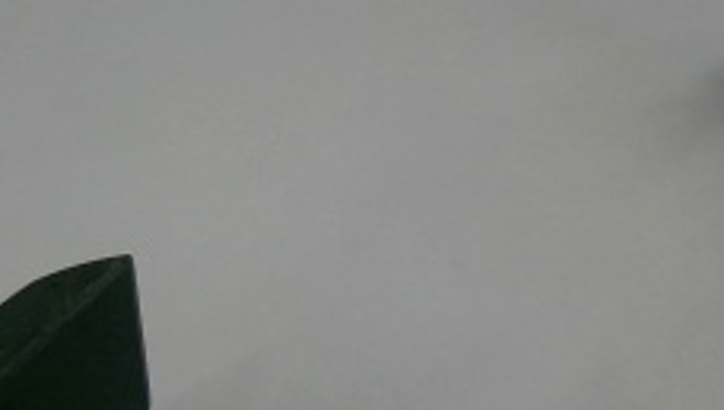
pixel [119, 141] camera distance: 28.5 cm
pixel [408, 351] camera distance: 21.1 cm
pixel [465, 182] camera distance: 28.4 cm
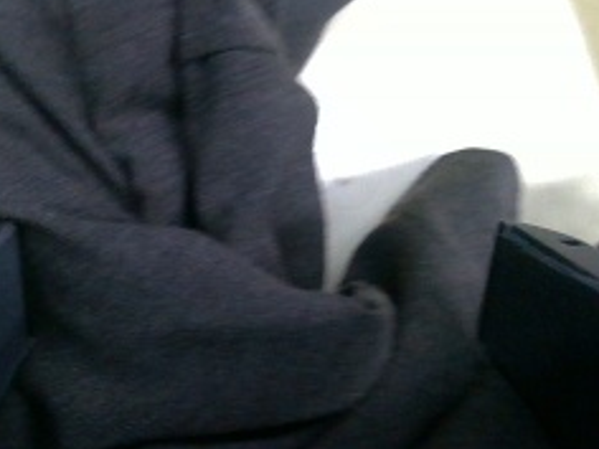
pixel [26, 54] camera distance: 9.8 cm
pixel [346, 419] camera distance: 8.6 cm
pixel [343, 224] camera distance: 18.4 cm
